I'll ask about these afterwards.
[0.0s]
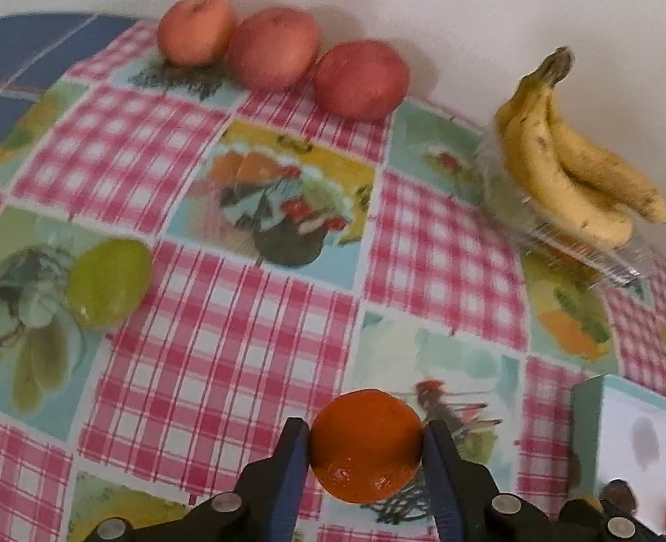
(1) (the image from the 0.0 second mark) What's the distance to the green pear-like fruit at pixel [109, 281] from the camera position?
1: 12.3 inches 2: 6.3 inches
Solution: 2
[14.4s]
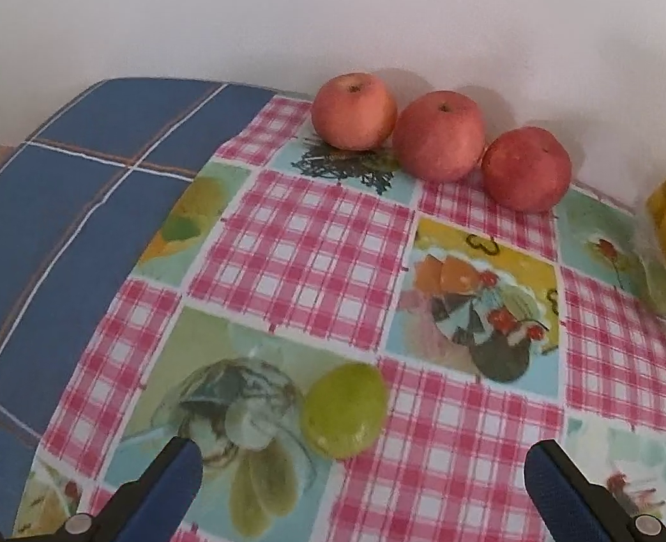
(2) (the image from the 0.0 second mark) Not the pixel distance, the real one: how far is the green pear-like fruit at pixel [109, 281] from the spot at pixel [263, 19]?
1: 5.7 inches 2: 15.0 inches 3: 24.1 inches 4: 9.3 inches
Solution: 4
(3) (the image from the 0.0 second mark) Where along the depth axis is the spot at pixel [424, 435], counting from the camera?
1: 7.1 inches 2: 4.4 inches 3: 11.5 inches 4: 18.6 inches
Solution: 2
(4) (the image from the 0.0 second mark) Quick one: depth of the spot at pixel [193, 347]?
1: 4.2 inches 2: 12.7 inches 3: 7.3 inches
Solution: 3
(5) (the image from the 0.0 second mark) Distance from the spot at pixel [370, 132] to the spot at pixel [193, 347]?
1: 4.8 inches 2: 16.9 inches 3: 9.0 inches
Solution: 3
